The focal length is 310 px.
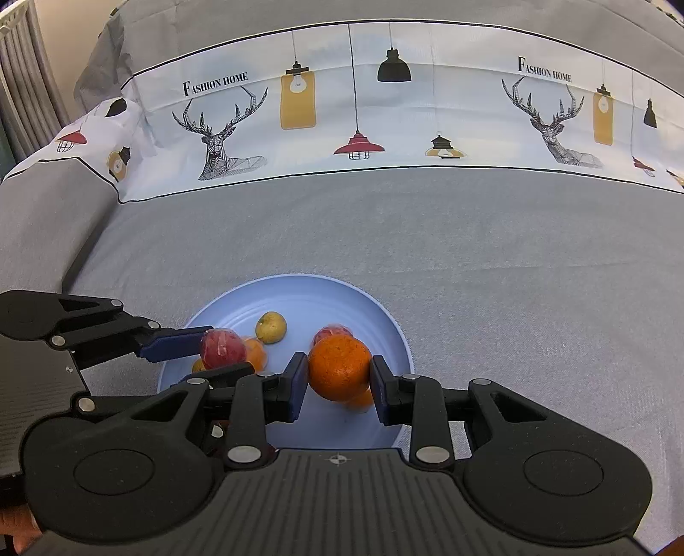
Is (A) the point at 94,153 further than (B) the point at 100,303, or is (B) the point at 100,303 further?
(A) the point at 94,153

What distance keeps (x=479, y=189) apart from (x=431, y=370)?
0.913 ft

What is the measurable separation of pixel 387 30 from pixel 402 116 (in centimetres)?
16.7

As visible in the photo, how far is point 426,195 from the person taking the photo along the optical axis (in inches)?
15.52

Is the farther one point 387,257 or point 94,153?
point 94,153

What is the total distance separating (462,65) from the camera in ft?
1.42

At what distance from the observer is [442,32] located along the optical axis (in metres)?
0.40

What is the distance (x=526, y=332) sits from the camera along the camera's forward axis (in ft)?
0.81

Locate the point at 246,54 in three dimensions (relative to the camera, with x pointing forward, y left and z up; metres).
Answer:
(0.447, 0.165, 0.419)

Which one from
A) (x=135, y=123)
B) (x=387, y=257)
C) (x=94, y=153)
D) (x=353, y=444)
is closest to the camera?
(x=353, y=444)

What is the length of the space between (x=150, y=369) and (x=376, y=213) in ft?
1.00

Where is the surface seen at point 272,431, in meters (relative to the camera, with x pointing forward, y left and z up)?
(0.222, 0.050, -0.110)

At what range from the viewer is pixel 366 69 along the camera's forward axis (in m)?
0.46

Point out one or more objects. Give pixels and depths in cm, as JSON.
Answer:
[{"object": "grey cloth", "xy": [491, 265], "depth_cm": 30.3}]

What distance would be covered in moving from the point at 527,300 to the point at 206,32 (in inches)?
25.84

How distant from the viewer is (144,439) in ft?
0.18

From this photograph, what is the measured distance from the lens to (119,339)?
0.15 meters

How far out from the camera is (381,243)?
34.2 cm
